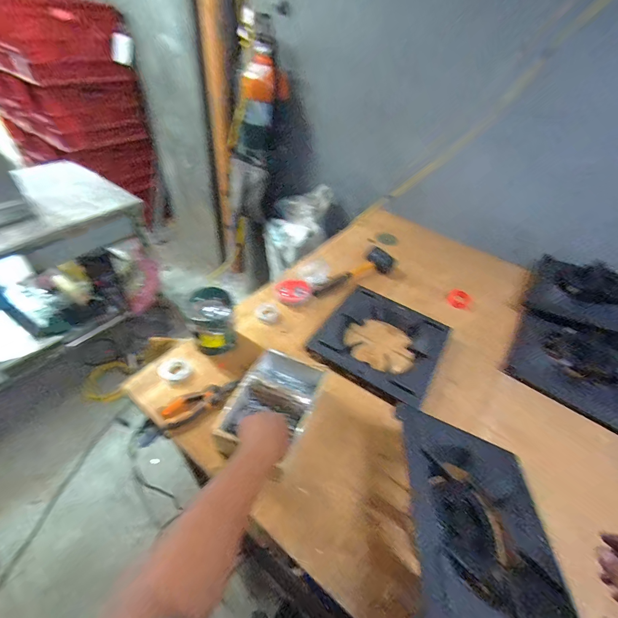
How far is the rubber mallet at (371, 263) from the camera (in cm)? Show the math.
Opposite edges: (316, 297), (385, 250)
Actual size across the view ≈ 28.8 cm
Size in the image = √((385 − 316)² + (297 − 250)²) = 83 px
Focal length ≈ 310 px
Depth = focal length × actual size ÷ size in the image = 310 × 28.8 ÷ 83 = 107.6 cm
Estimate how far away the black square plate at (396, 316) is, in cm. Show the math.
Opposite edges: (318, 329), (431, 382)
Actual size across the view ≈ 34.1 cm
Size in the image = √((431 − 318)² + (382 − 329)²) = 125 px
Depth = focal length × actual size ÷ size in the image = 310 × 34.1 ÷ 125 = 84.6 cm
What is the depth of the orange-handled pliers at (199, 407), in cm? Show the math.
Opposite edges: (165, 420), (239, 380)
Actual size across the view ≈ 17.9 cm
Size in the image = √((239 − 165)² + (420 − 380)²) = 84 px
Depth = focal length × actual size ÷ size in the image = 310 × 17.9 ÷ 84 = 66.1 cm
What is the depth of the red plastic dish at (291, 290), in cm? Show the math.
Opposite edges: (275, 292), (312, 292)
Actual size across the view ≈ 11.5 cm
Size in the image = 312 − 275 = 37 px
Depth = focal length × actual size ÷ size in the image = 310 × 11.5 ÷ 37 = 96.4 cm
